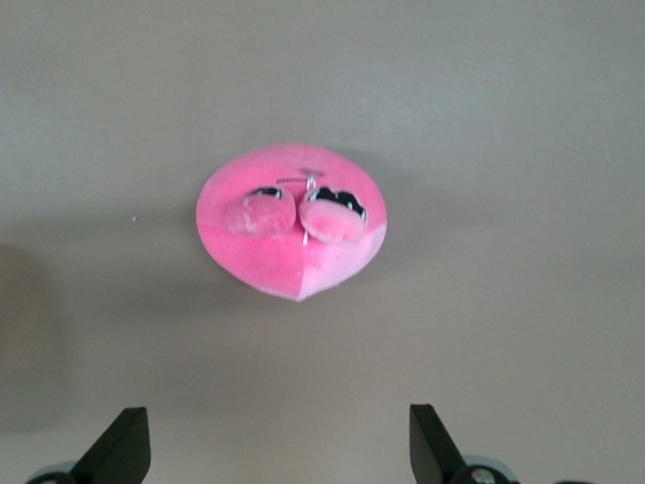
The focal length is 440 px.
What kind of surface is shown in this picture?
It's a plain, smooth, greyish surface.
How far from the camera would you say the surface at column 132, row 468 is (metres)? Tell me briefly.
Its depth is about 0.133 metres.
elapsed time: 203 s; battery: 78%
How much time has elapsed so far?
203 s
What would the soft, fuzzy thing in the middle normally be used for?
It looks like a plush toy, which is normally used for cuddling, playing or decoration.
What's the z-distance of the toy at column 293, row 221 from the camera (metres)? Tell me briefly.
Somewhere near 0.343 metres.
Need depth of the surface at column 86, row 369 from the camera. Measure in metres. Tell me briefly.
Its depth is about 0.559 metres.
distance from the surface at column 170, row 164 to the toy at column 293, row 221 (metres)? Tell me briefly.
Looks like 0.237 metres.
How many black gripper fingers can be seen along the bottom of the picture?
Two black gripper fingers can be seen.
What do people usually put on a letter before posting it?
A postage stamp
